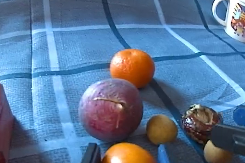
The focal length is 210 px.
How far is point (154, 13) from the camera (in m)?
0.38
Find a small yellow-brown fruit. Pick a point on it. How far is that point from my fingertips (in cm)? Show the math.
Where the fingertips would meet: at (128, 150), depth ≈ 13.1 cm
Small yellow-brown fruit: at (161, 130), depth ≈ 16.5 cm
Forward = object depth − fingertip depth = 16.5 − 13.1 = 3.4 cm
Right of the fingertips ≈ 2.6 cm
Down from the fingertips ≈ -0.8 cm
Distance = √(forward² + right² + down²) = √(3.4² + 2.6² + (-0.8)²) = 4.4 cm
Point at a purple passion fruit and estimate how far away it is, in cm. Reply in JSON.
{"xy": [110, 110], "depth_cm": 14.3}
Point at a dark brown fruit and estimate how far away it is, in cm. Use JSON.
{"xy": [200, 122], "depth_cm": 17.5}
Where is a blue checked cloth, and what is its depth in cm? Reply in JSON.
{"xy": [66, 40], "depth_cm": 28.4}
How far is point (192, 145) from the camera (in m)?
0.18
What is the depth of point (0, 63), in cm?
23.3
